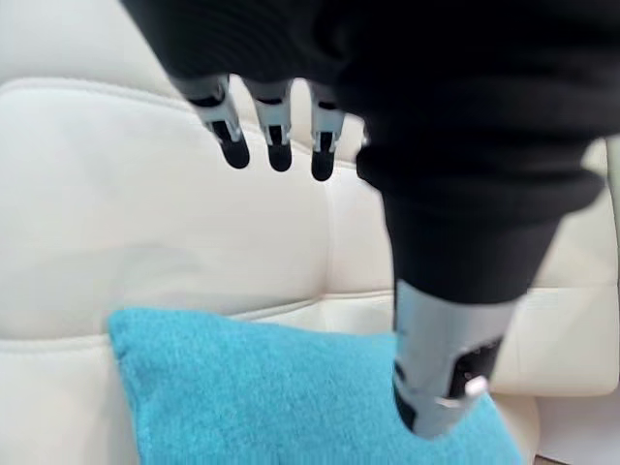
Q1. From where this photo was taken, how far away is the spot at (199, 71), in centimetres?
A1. 7.9 cm from the camera.

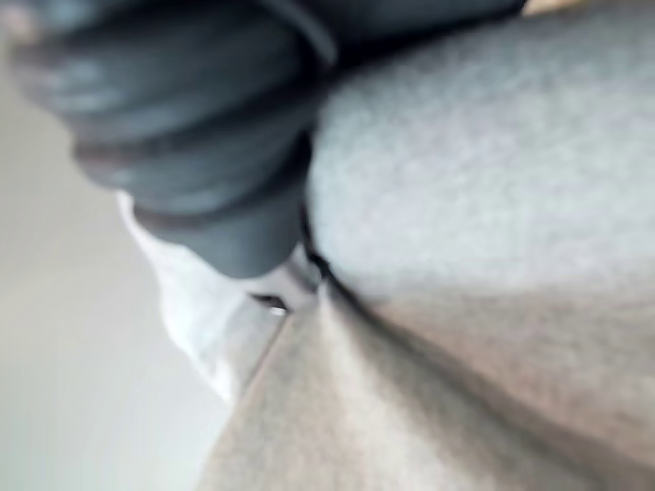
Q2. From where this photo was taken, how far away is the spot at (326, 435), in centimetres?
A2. 7.0 cm from the camera.

